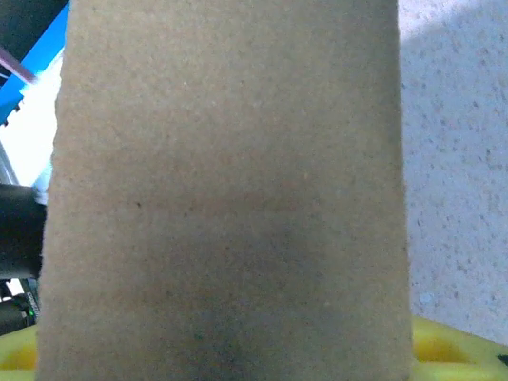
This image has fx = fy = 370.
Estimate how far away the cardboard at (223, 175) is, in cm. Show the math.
Real size ≈ 5.3 cm
Endpoints: (53, 175), (401, 175)
Size in pixels = 401 - 53 = 348 px
Depth = focal length × real size / size in pixels = 370 × 5.3 / 348 = 5.6 cm
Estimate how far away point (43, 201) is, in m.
0.224
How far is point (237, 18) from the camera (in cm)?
5.7
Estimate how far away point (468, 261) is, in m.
0.257
